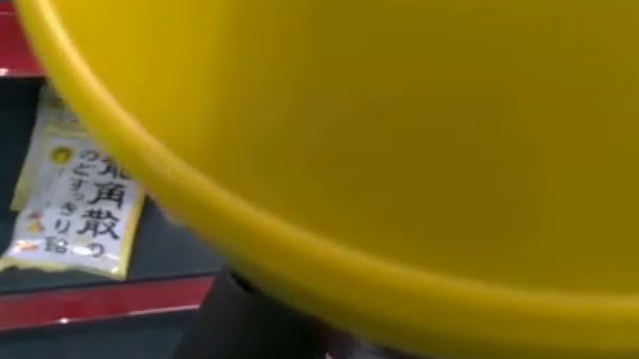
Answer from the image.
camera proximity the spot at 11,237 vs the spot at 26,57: spot at 26,57
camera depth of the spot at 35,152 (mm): 718
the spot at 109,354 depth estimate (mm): 1013
